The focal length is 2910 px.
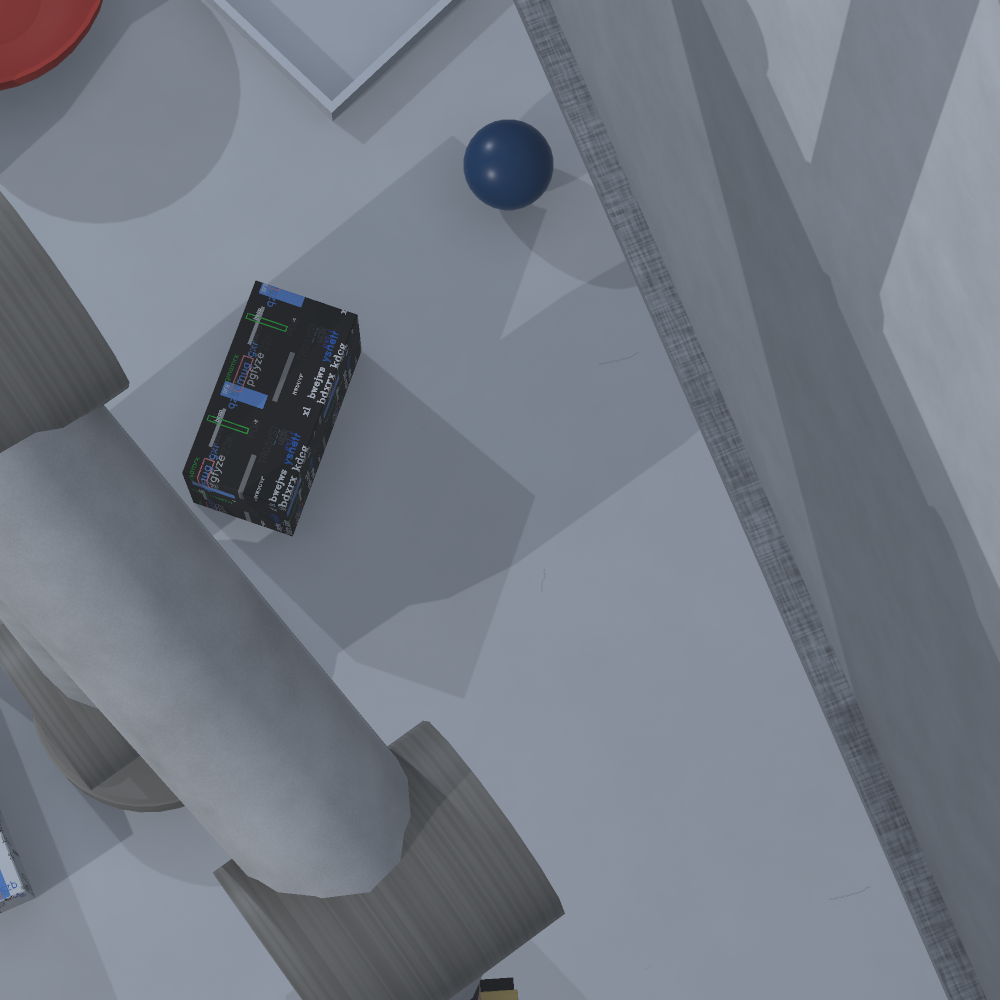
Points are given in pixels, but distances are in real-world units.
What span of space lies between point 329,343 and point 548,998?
1.354 ft

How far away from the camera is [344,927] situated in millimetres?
1219

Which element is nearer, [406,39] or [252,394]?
[252,394]

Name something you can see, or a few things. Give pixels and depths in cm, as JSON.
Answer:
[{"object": "box", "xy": [273, 408], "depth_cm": 173.5}]

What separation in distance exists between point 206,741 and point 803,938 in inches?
26.28

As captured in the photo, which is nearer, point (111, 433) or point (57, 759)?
point (111, 433)

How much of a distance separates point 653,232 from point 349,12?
2.400 feet

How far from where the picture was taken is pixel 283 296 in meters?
1.751

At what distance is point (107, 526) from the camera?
1.128 metres

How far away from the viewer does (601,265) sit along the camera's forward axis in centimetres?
184.2

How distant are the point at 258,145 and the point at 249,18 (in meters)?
0.085

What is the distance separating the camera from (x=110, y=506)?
112.8 cm

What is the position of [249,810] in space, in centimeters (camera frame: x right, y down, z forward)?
(-10.3, 12.7, 119.5)

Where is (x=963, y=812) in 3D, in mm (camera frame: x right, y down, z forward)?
(357, 240, 2241)

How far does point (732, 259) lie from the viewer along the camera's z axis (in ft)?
7.511

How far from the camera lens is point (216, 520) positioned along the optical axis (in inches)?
70.89

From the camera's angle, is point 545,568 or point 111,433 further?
point 545,568

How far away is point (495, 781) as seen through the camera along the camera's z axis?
5.795ft
